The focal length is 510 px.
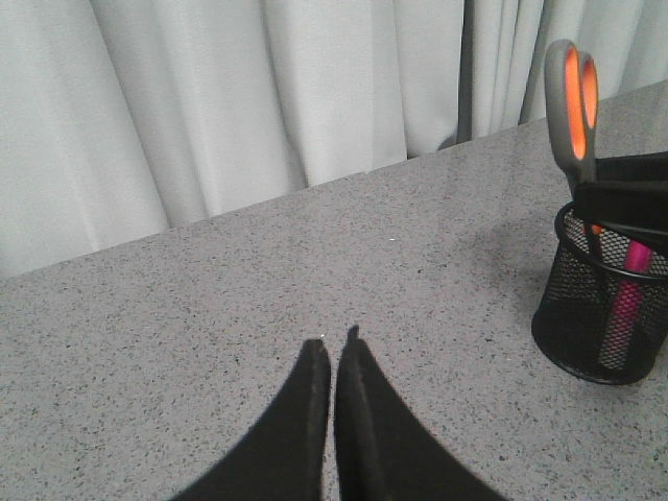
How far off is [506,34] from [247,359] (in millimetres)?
461

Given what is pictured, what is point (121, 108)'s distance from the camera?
1.420ft

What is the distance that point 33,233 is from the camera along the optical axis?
470 millimetres

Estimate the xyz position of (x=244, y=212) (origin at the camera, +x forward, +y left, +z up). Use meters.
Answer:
(0.530, 0.093, 0.018)

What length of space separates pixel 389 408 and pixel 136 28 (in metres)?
0.43

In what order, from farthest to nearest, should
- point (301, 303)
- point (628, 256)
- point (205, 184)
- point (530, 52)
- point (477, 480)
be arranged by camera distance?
point (530, 52)
point (205, 184)
point (301, 303)
point (628, 256)
point (477, 480)

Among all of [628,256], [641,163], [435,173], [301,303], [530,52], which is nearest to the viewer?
[641,163]

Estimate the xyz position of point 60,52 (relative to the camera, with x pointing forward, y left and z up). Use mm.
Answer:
(377, 199, 129)

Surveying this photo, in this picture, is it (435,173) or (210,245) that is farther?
(435,173)

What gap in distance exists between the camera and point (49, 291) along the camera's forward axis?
439mm

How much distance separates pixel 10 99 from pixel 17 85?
1.7 centimetres

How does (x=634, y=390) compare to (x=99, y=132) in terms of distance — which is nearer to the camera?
(x=634, y=390)

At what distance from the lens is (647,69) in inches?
30.30

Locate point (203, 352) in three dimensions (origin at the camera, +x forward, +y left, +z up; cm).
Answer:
(38.0, 9.7, -9.0)

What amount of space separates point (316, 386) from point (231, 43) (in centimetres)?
42.0

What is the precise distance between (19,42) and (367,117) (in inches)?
12.57

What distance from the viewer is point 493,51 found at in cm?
60.0

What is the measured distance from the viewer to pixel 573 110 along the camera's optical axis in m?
0.27

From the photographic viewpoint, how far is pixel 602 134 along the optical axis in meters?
0.65

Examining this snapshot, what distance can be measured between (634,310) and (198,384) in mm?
283

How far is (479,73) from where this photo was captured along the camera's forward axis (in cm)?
62.2

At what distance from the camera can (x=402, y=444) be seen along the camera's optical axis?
0.239ft

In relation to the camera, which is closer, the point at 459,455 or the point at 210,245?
the point at 459,455
